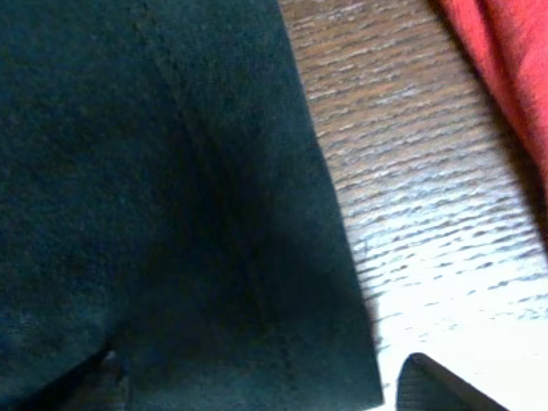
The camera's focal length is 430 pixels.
Project the fingertip-to-black garment near (87, 201) vector onto the approach axis: how long is it? Reply in plain English.
Looking down the gripper's axis, the fingertips are behind the black garment near (87, 201) by 1 cm.

Relative to my gripper, is the black garment near (87, 201) on the left or the right? Reply in plain English.
The lateral correction needed for the black garment near (87, 201) is to the left.

In the camera on the hand, the black garment near (87, 201) is how much up or down from the gripper center line? Reply in plain English.
From the hand camera's perspective, the black garment near (87, 201) is offset from the gripper centerline by 4 cm up.

